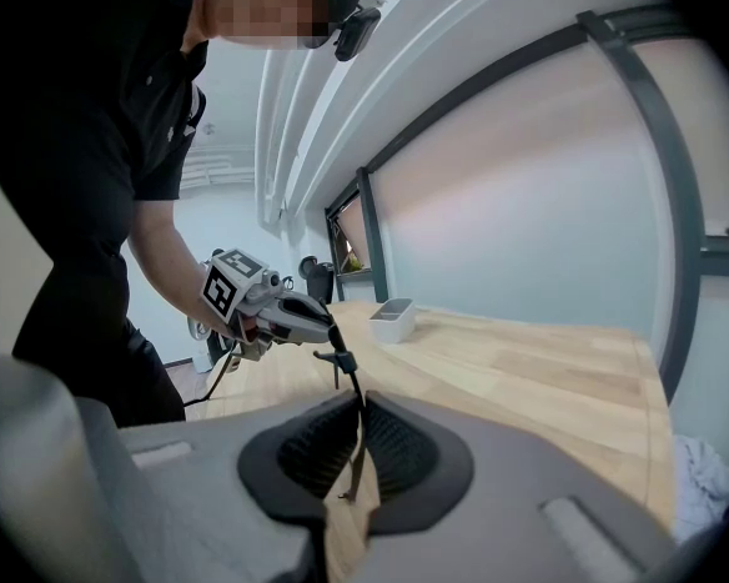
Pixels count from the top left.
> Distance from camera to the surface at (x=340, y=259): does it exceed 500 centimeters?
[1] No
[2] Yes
1
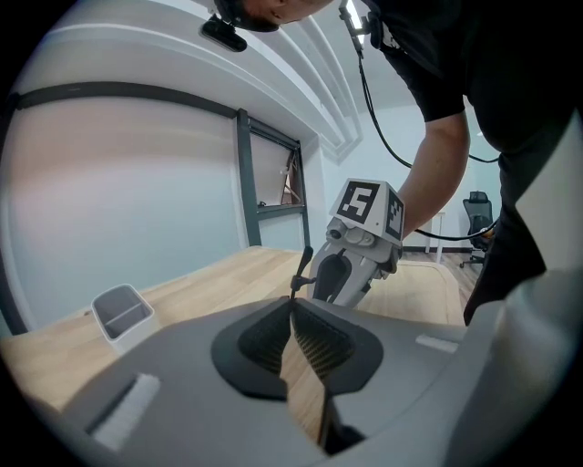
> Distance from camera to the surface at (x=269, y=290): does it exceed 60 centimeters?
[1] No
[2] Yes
1
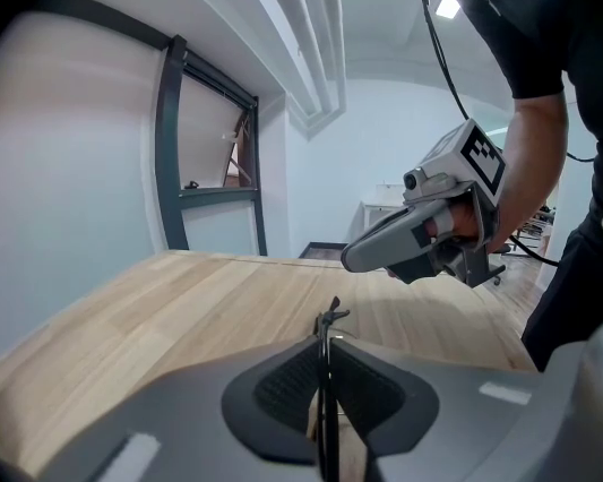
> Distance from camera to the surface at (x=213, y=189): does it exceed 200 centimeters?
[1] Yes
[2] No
2
